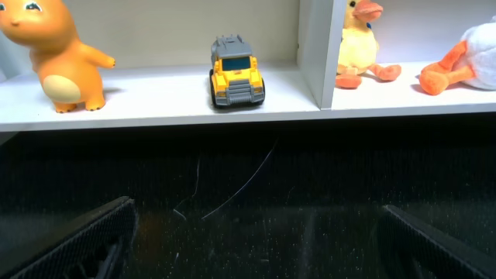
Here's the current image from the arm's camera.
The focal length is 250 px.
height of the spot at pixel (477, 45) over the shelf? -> 55 mm.
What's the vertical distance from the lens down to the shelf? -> 148 mm.
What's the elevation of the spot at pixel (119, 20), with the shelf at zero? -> 82 mm.
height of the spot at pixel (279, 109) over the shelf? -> 0 mm.
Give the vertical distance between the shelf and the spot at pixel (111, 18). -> 86 mm.
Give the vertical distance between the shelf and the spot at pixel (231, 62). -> 55 mm.
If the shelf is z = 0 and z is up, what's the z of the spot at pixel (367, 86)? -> 0 mm.
